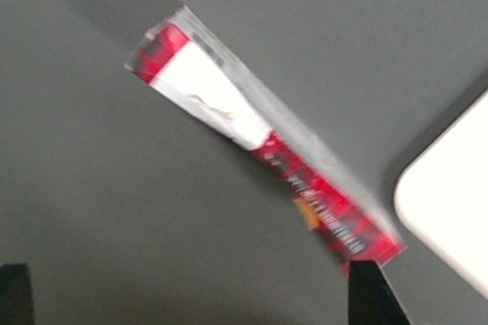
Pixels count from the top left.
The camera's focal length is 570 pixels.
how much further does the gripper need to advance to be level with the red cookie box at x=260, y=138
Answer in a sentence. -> The remaining forward travel before the fingers are even with the red cookie box at x=260, y=138 is 18.3 cm.
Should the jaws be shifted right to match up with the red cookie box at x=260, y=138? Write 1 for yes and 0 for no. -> 1
